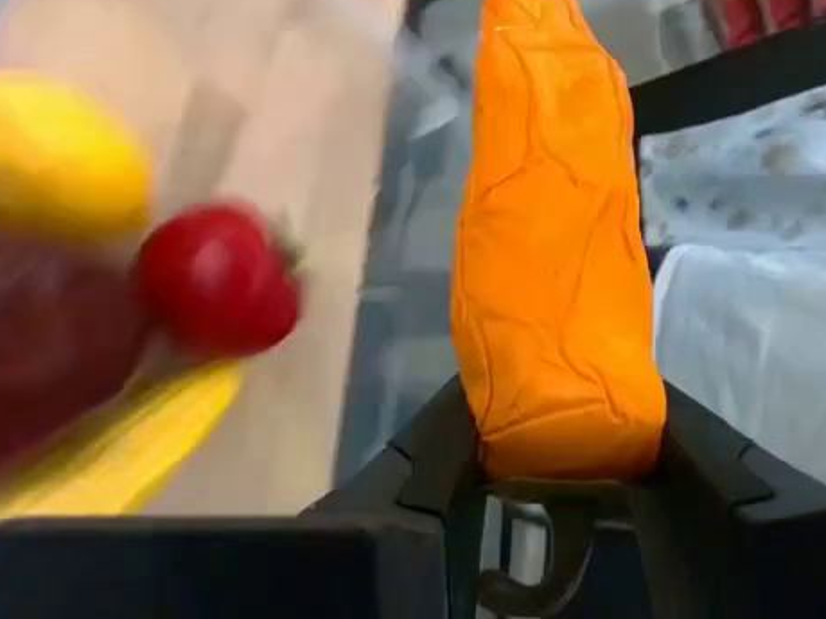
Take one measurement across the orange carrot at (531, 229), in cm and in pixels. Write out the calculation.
Physical size ≈ 2.8 cm
Edge pixels: (454, 238), (638, 217)
Size in the image = √((638 - 454)² + (238 - 217)²) = 185 px
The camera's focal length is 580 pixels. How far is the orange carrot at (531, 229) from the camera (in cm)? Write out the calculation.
Distance = focal length × physical size / size in the image = 580 × 2.8 / 185 = 8.8 cm
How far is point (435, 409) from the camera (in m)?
0.086
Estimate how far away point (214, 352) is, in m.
0.256
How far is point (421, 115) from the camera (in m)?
0.427
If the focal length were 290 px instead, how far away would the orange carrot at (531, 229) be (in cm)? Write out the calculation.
Distance = focal length × physical size / size in the image = 290 × 2.8 / 185 = 4.4 cm
